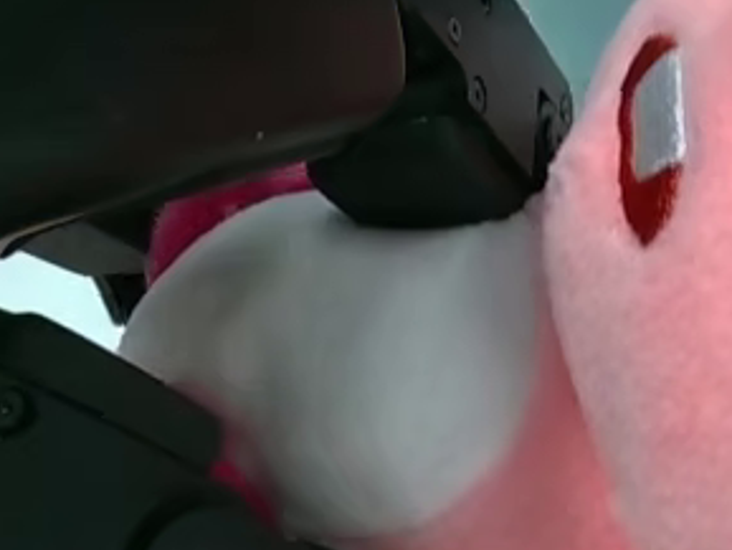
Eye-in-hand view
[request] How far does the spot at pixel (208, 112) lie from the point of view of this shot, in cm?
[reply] 7.7 centimetres
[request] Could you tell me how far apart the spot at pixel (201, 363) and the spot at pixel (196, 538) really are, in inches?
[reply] 1.0 inches
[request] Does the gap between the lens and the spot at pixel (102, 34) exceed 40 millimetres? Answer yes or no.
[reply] Yes
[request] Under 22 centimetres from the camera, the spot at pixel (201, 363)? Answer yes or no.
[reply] Yes
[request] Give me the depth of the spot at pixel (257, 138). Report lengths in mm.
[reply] 81 millimetres
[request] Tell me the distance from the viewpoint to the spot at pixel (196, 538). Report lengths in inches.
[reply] 3.8 inches
